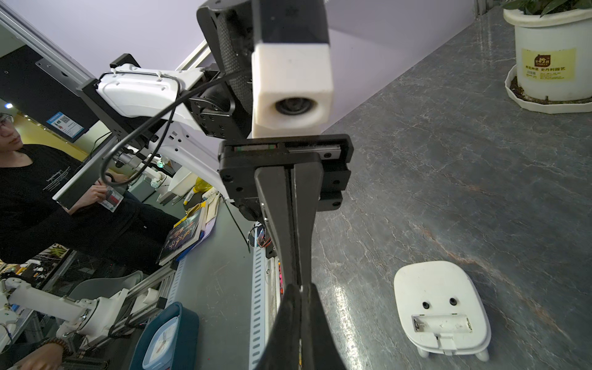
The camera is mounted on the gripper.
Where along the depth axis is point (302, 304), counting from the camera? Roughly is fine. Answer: ~83 mm
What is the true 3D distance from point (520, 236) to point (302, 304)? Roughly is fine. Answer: ~342 mm
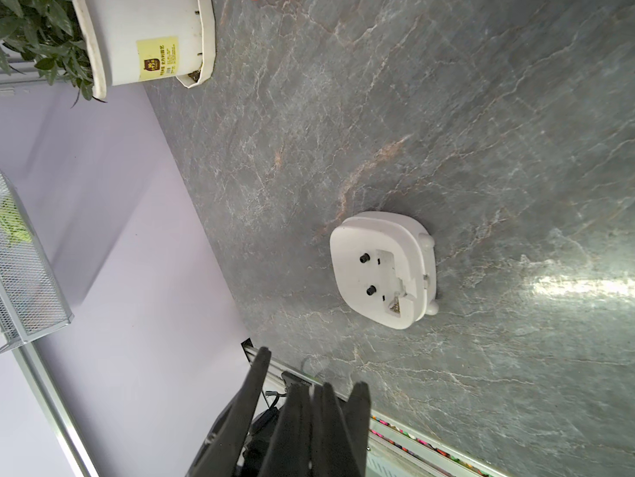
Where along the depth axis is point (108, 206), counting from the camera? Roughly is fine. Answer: ~628 mm
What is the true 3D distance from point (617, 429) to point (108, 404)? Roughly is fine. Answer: ~772 mm
